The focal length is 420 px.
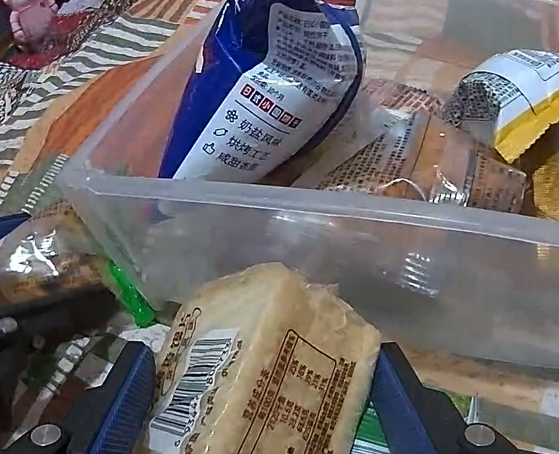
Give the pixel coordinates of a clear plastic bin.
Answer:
[443, 275]

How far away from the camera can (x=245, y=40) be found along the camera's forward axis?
0.126 meters

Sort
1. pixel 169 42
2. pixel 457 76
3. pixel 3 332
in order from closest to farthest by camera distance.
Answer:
pixel 3 332, pixel 457 76, pixel 169 42

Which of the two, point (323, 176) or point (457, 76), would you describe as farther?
point (457, 76)

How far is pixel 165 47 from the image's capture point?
452 mm

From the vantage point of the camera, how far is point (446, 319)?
0.385 feet

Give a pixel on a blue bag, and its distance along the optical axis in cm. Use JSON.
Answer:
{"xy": [272, 82], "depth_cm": 12.3}

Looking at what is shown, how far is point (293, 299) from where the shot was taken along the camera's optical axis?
0.331ft

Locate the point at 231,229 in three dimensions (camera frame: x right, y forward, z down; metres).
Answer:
(-0.012, 0.107, 0.000)

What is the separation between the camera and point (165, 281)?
15.1 cm

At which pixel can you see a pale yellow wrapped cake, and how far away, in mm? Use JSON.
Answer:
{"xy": [251, 412], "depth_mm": 85}

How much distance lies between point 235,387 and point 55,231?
11.7 cm

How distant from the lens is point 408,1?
0.597ft

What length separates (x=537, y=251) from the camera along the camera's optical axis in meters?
0.079

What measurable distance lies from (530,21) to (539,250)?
0.497 feet

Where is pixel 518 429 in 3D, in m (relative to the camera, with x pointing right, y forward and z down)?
(0.080, 0.112, 0.065)

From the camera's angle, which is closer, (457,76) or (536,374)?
(536,374)

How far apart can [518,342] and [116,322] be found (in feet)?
0.507

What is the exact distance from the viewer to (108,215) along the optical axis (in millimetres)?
120

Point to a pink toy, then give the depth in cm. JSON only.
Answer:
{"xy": [28, 7], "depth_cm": 78.0}

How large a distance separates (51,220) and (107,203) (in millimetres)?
68
